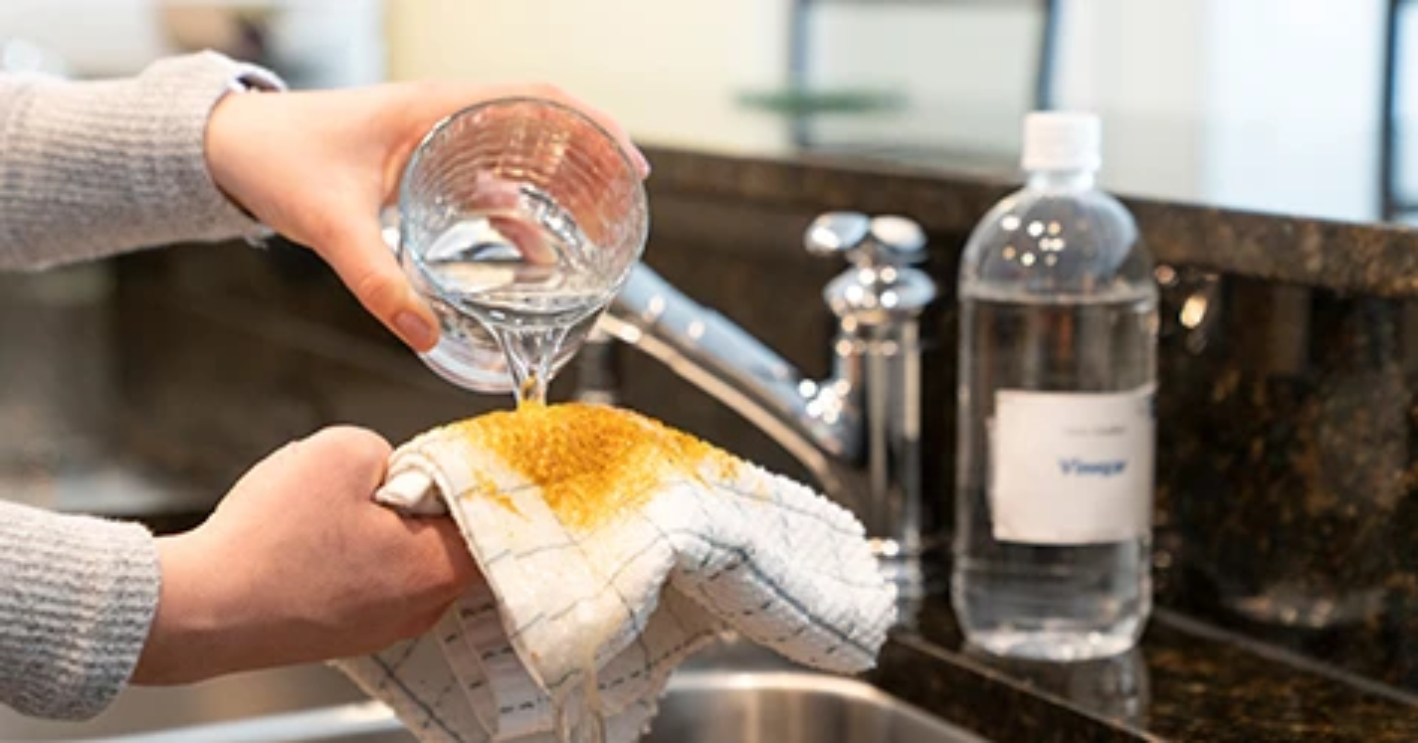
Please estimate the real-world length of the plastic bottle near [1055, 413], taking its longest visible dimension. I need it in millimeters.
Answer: approximately 236 mm
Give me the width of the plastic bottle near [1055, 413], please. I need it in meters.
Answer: approximately 0.083 m
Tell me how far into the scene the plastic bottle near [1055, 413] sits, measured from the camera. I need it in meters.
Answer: approximately 1.482 m
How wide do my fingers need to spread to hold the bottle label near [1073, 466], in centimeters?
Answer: approximately 7.0 cm
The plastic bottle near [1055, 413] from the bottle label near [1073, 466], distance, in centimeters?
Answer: approximately 2.4 cm
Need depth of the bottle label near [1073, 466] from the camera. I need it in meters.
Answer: approximately 1.482 m
